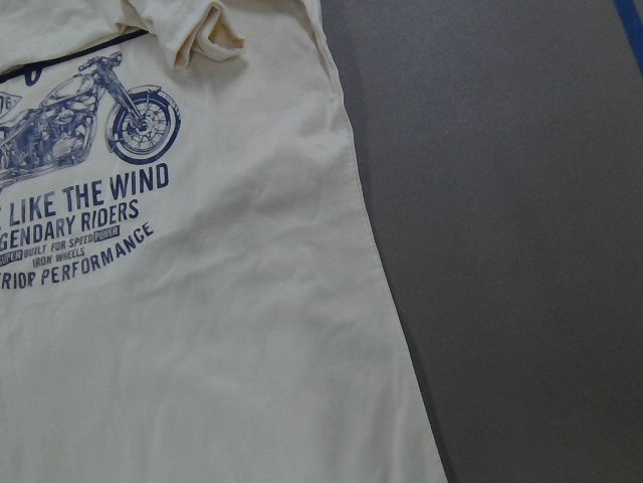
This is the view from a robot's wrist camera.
How much distance lies between the spot at pixel [470, 127] and the spot at pixel [512, 245], point to point in meters? Just the number.

0.071

More than 0.4 m between the camera and the spot at pixel [582, 403]? (Y/N)

N.

How far from the camera would you say the spot at pixel [27, 144] is in meters? Just the number.

0.315

Depth estimate for the spot at pixel [122, 44], please. Use meters. Just the number.

0.321

Check whether the distance from the camera to the spot at pixel [474, 94] exceeds 0.5 m. (Y/N)

N.

depth of the spot at pixel [512, 245]
Use meters. Just the number.

0.246

Check: the spot at pixel [470, 127] nearer than 0.65 m to camera? (Y/N)

Y.

